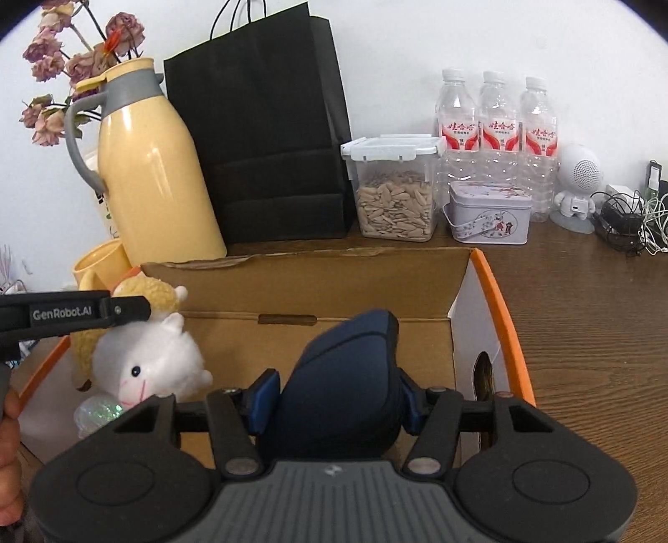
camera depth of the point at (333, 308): 10.8 in
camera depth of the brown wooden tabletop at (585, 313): 9.3 in
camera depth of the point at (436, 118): 15.7 in
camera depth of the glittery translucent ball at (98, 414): 5.9 in
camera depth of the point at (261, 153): 15.2 in
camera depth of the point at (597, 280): 10.7 in
